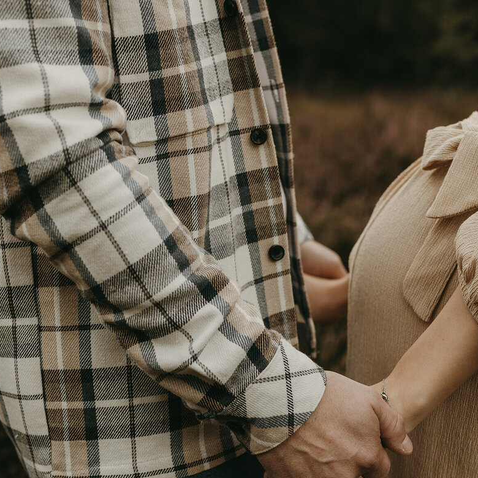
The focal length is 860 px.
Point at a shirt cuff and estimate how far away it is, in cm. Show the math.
Location: (276, 400)
Opposite edges: (241, 441), (310, 359)
Size in pixels = sqrt((310 - 241)^2 + (441 - 359)^2) = 107 px
Actual size: about 12.0 cm
Distance from the camera = focal length * actual size / size in pixels = 860 * 12.0 / 107 = 96.4 cm
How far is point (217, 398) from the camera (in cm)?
93.8
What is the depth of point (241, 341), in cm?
93.0
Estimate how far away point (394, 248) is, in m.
1.16
